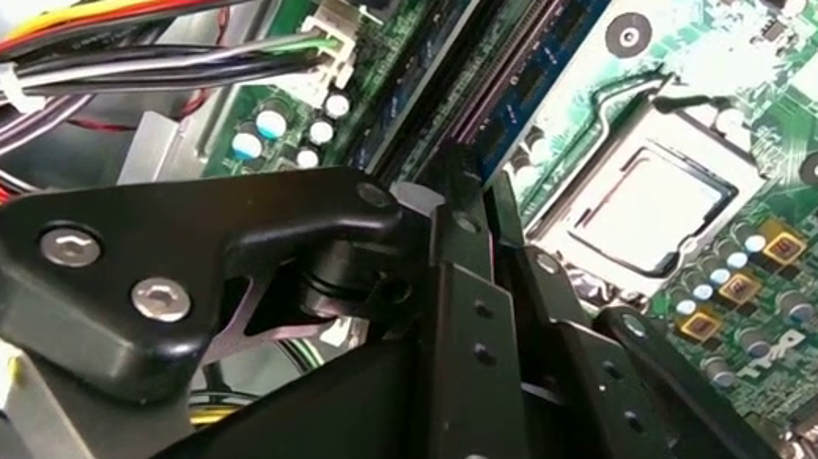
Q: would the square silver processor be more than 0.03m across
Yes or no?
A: yes
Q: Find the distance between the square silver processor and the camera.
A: approx. 0.180m
